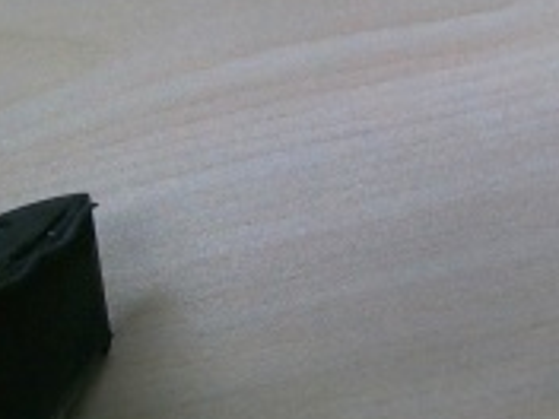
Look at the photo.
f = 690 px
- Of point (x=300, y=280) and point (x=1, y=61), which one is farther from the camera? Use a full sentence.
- Of point (x=1, y=61) and point (x=300, y=280), the camera is farther from point (x=1, y=61).
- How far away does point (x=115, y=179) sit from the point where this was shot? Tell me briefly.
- The camera depth at point (x=115, y=179) is 11.5 cm.
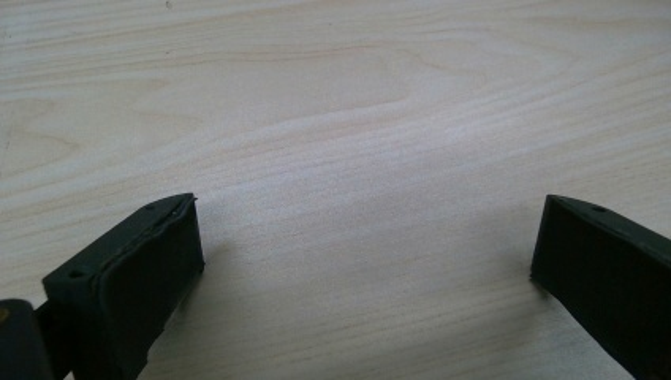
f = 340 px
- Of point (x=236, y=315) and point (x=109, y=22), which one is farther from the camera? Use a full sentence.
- Of point (x=109, y=22) and point (x=236, y=315), the camera is farther from point (x=109, y=22).
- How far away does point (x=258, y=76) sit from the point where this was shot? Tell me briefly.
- The camera depth at point (x=258, y=76) is 13.0 cm.
